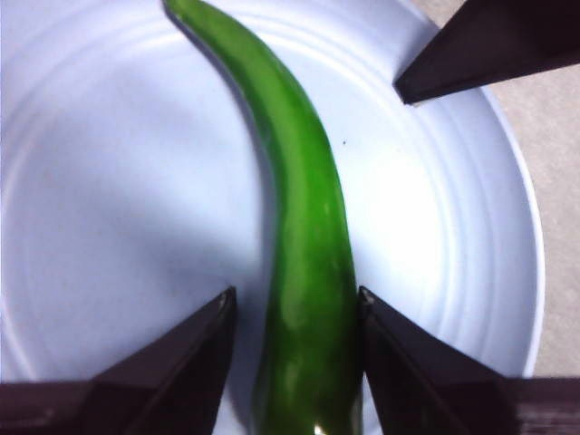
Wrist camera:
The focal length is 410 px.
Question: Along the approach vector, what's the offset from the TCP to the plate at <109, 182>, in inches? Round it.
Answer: 1

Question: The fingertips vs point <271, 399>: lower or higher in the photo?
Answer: higher

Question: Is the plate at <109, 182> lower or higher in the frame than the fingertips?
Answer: higher

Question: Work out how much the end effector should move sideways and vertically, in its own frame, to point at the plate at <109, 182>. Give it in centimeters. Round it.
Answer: left by 7, up by 3

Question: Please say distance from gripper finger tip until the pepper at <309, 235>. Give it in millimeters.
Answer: 24

